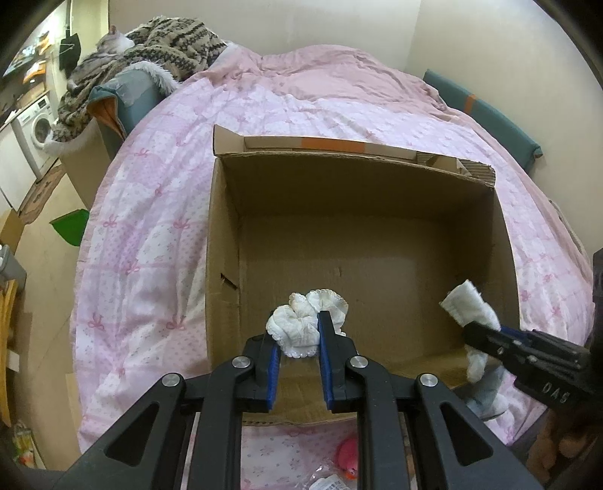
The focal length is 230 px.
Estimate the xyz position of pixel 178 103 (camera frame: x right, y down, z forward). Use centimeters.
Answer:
(-26.8, -34.2, 38.4)

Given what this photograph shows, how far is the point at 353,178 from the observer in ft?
0.62

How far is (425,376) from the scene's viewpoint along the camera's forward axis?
0.217ft

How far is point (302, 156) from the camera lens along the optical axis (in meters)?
0.16

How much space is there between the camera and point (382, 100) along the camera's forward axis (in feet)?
2.75

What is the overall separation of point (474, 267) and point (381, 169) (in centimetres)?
17.8

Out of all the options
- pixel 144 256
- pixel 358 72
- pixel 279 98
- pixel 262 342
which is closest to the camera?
pixel 262 342

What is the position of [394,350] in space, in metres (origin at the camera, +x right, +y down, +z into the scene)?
(0.105, 0.104, 0.224)

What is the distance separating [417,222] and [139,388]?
0.38 m

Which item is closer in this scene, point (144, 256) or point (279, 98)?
point (144, 256)

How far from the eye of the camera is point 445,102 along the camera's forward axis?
945 millimetres

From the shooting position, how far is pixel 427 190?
20.4cm

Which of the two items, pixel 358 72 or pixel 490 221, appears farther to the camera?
pixel 358 72

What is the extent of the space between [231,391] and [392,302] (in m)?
0.22

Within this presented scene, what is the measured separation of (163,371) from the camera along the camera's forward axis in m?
0.18

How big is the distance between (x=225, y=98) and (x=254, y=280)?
60.3cm

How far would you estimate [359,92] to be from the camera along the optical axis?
0.84 metres

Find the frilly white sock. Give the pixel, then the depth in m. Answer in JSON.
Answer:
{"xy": [307, 323], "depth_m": 0.103}

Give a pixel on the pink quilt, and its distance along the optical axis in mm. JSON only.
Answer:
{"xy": [150, 234], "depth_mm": 262}
